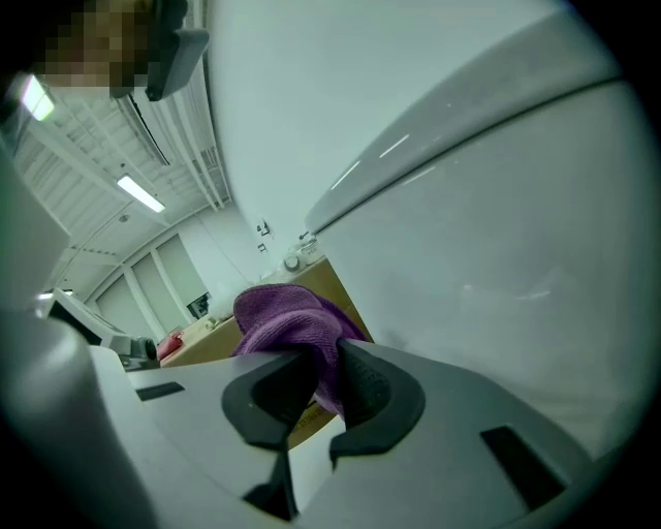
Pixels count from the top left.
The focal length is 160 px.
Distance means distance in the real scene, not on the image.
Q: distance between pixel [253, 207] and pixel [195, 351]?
About 1.7 metres
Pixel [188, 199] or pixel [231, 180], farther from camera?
Pixel [188, 199]
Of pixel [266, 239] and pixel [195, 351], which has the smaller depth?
Pixel [195, 351]
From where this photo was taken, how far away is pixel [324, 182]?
About 0.5 metres
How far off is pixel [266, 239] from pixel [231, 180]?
About 1.0 metres
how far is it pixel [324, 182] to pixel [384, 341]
About 0.5 metres
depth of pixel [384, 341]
About 0.2 metres
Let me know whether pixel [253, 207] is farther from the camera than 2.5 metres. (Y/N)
N
